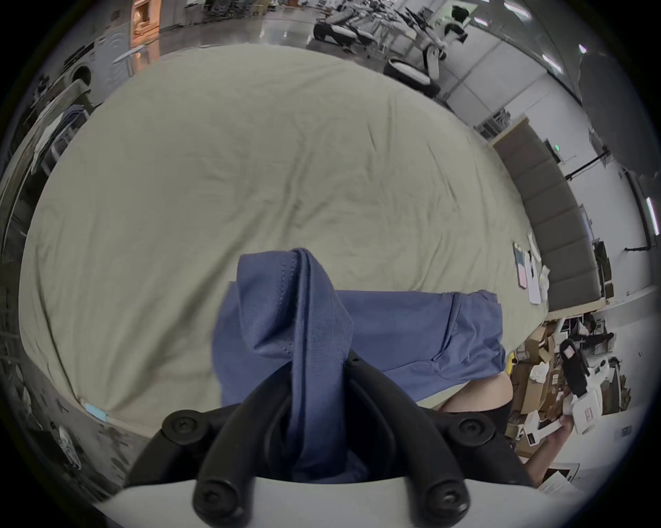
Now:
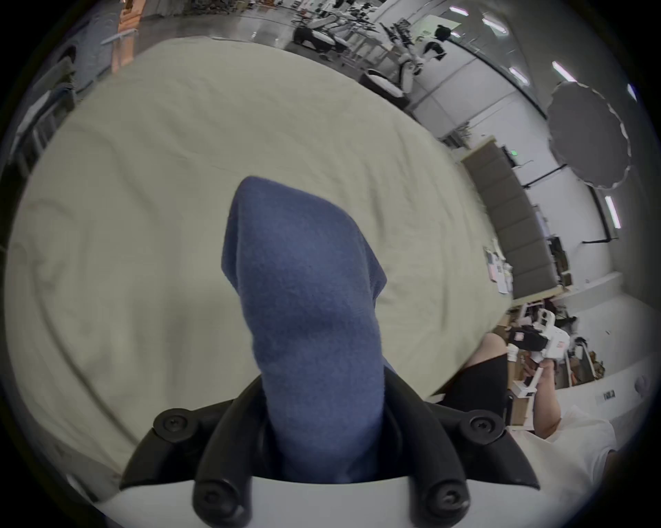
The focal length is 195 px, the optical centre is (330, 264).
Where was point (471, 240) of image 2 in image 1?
[490, 231]
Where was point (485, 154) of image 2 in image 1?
[518, 137]
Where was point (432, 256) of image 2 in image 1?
[396, 243]
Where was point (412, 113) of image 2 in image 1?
[445, 103]
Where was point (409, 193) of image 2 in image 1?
[375, 160]
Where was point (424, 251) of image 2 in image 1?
[378, 234]
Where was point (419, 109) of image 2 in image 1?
[452, 98]
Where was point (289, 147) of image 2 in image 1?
[203, 131]
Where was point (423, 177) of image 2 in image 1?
[415, 146]
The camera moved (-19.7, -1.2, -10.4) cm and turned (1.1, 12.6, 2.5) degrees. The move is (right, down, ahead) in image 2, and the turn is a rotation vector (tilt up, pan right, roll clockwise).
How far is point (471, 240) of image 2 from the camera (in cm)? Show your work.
Match in image 1: (490, 231)
Lens distortion: too large to triangulate
Estimated depth ≈ 63.6 cm
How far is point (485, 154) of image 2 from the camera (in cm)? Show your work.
Match in image 1: (518, 137)
Lens distortion: too large to triangulate
Estimated depth ≈ 101.6 cm
